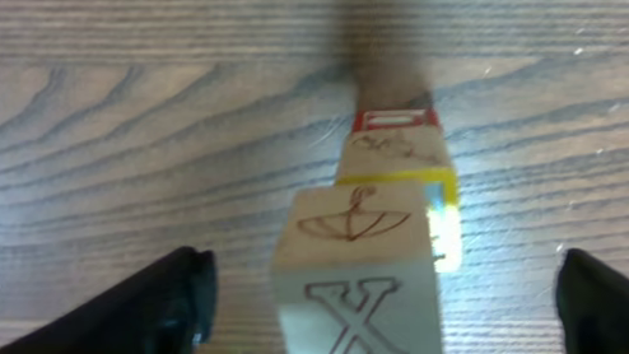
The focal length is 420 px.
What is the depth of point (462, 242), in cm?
17.5
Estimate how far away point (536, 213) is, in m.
0.17
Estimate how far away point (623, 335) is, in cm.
6.9
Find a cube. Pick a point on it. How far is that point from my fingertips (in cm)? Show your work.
Where the fingertips would meet: at (367, 271), depth ≈ 9.5 cm
Cube: at (353, 266), depth ≈ 7.3 cm
Forward = object depth - fingertip depth = 7.3 - 9.5 = -2.2 cm
Right of the fingertips ≈ -0.2 cm
Down from the fingertips ≈ -0.9 cm
Total distance = √(forward² + right² + down²) = √((-2.2)² + (-0.2)² + (-0.9)²) = 2.4 cm
